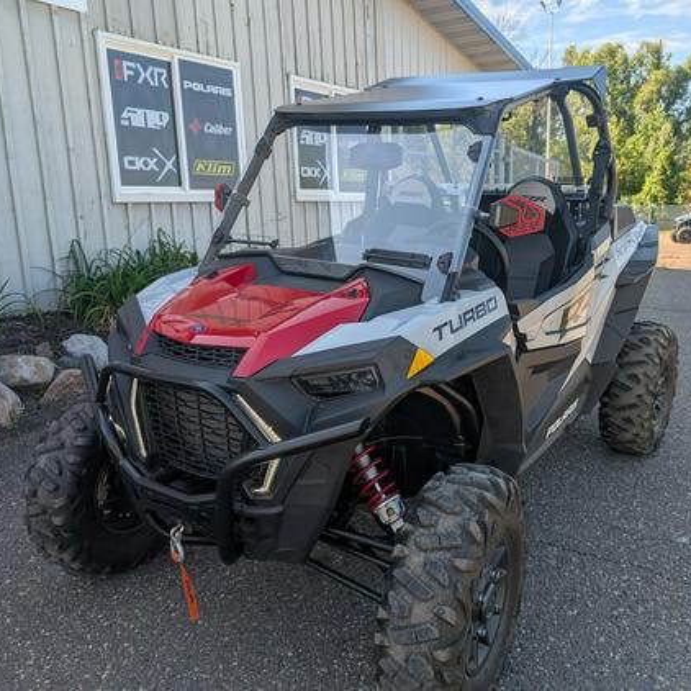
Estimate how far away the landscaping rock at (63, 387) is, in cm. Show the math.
Endpoints: (44, 392), (85, 392)
Actual size ≈ 28.2 cm
Size in the image = 85 - 44 = 41 px
Focal length ≈ 670 px
Distance = focal length × actual size / size in the image = 670 × 28.2 / 41 = 460.8 cm
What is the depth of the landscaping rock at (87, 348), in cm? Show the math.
Endpoints: (60, 344), (108, 352)
Actual size ≈ 35.9 cm
Size in the image = √((108 - 60)² + (352 - 344)²) = 49 px
Distance = focal length × actual size / size in the image = 670 × 35.9 / 49 = 490.9 cm
